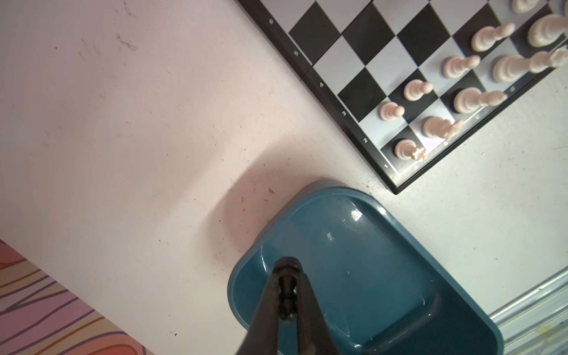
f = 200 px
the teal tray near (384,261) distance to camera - 9.1 inches
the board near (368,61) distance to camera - 6.8 inches
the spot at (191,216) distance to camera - 9.4 inches
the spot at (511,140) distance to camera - 7.7 inches
